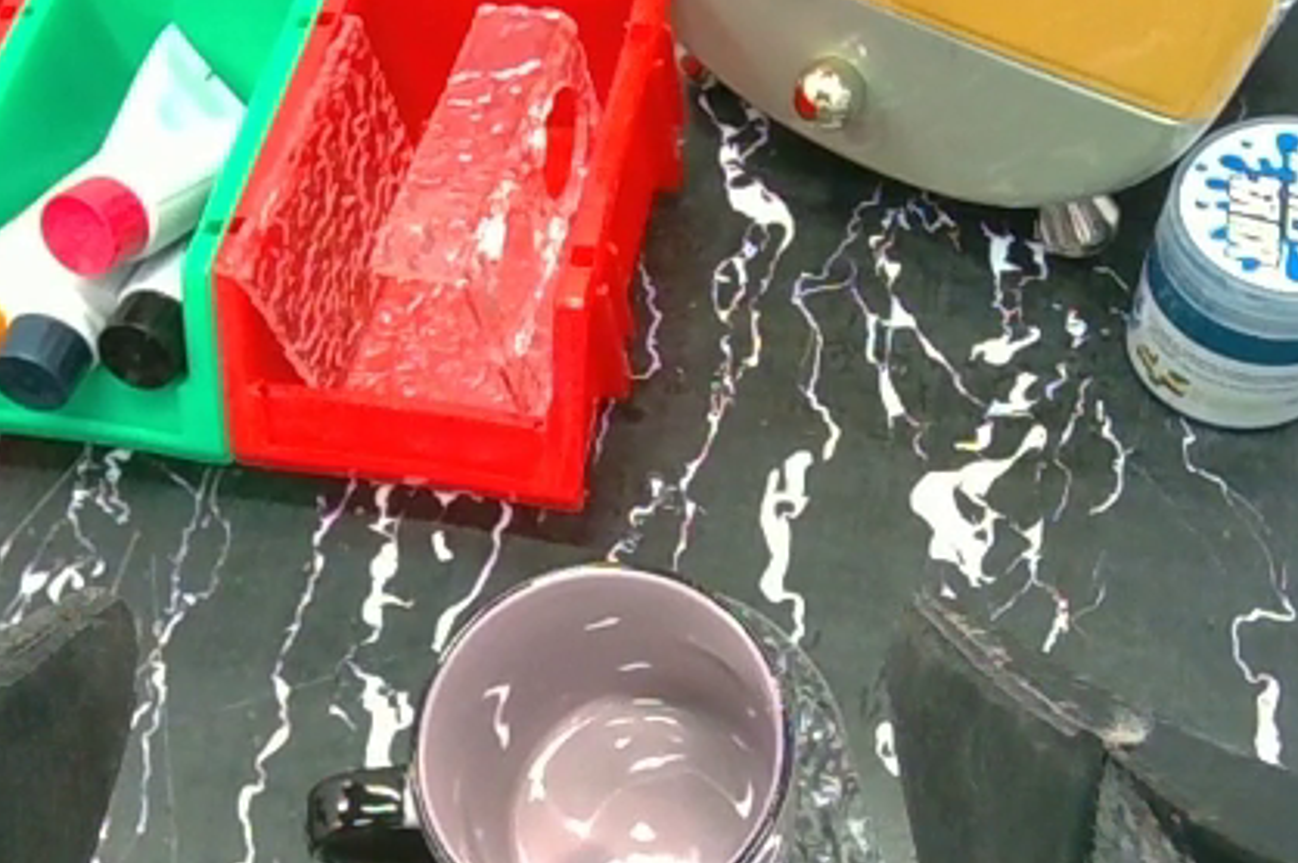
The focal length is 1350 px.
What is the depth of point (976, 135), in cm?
41.0
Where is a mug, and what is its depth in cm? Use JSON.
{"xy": [585, 796], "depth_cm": 39.3}
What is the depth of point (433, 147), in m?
0.39
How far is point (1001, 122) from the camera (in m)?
0.40
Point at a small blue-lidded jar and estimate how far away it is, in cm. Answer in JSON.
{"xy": [1290, 234], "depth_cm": 36.3}
